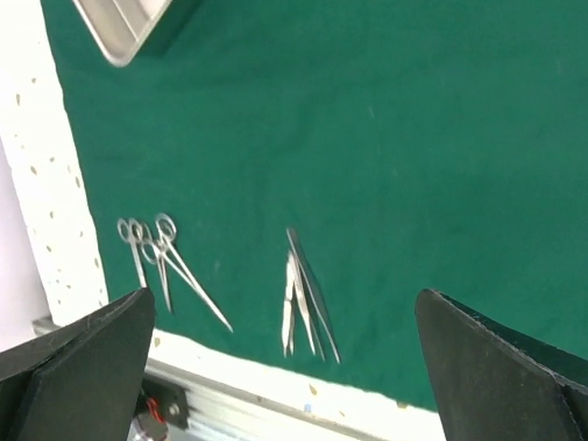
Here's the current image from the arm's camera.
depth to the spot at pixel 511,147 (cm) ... 31.7
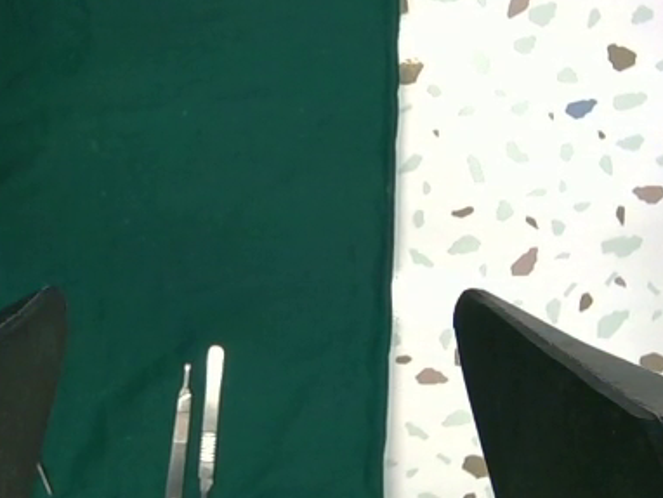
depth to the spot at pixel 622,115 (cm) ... 44.3
